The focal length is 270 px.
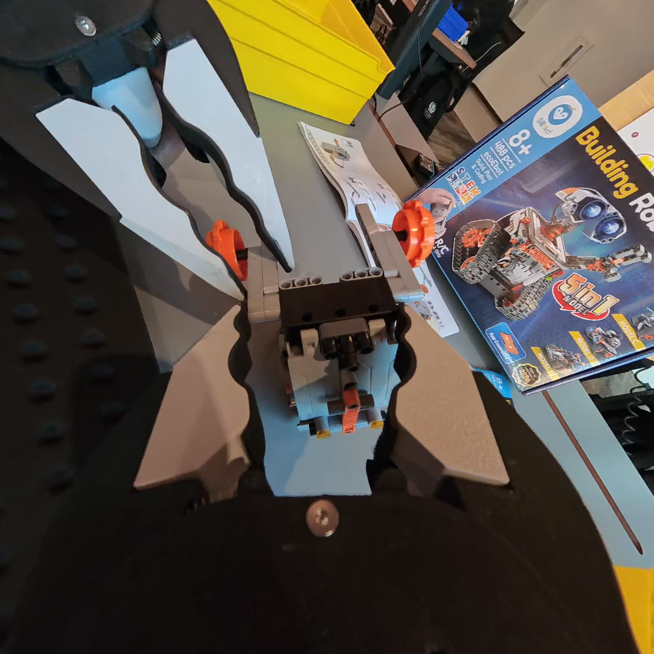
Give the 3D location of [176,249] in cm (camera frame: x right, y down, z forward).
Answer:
(-7.0, -3.6, 12.7)

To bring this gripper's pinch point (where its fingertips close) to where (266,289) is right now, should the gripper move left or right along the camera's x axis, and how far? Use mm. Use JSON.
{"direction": "left", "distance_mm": 30}

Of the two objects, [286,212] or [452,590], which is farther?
[286,212]

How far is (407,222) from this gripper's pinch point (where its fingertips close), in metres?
0.070

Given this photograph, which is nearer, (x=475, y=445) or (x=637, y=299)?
(x=475, y=445)

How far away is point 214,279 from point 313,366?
67 mm

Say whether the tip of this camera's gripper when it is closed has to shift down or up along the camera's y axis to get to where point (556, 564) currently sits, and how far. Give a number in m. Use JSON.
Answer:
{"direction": "down", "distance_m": 0.054}

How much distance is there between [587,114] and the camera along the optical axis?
31.5cm

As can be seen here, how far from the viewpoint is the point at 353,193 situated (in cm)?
37.0

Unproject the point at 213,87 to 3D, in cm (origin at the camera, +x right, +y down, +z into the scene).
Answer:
(-4.8, -10.2, 11.7)

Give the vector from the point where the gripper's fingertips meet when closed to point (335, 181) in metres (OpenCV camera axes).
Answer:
(0.012, -0.183, 0.217)

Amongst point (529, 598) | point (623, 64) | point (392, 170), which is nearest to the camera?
point (529, 598)

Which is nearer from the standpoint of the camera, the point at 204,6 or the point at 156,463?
the point at 156,463

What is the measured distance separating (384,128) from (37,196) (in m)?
0.607

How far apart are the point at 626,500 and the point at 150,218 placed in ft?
2.364

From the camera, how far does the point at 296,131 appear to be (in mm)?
396

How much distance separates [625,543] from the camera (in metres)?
0.386

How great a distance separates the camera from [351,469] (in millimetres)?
225

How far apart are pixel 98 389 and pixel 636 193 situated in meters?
0.517

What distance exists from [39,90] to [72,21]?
2.6 centimetres

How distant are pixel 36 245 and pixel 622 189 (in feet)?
1.733

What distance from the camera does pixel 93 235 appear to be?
178 millimetres

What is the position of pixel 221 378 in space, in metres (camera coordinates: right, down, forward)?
(-0.033, 0.016, 0.086)

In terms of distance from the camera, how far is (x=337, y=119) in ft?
1.529

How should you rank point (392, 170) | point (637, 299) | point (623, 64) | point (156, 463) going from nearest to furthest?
point (156, 463)
point (637, 299)
point (392, 170)
point (623, 64)

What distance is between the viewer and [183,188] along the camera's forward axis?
255 millimetres

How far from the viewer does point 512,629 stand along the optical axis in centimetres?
3.8
